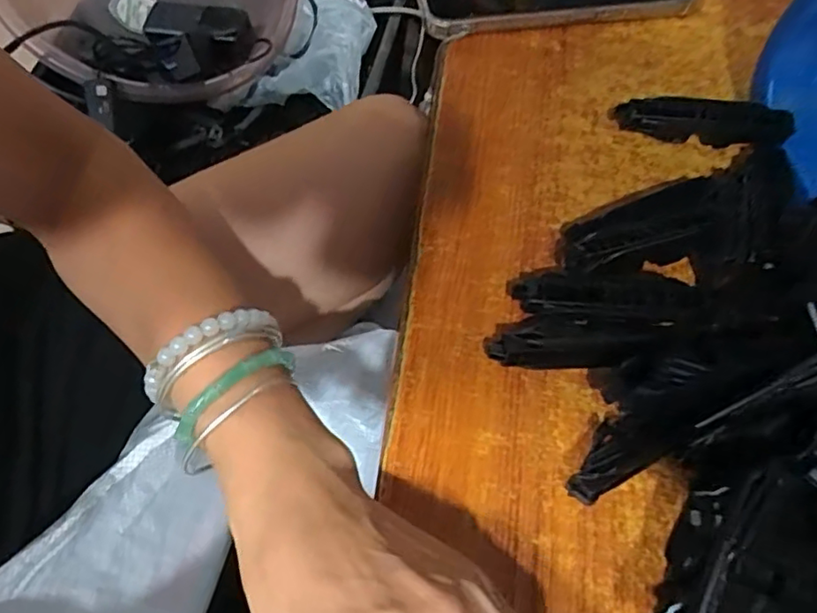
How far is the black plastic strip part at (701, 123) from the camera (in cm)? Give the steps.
Edge pixels: (610, 117), (794, 129)
Actual span: about 9.7 cm
Span in pixels = sqrt((794 - 610)^2 + (129 - 117)^2) = 184 px
Focal length: about 600 px
Depth = focal length * actual span / span in pixels = 600 * 9.7 / 184 = 31.6 cm
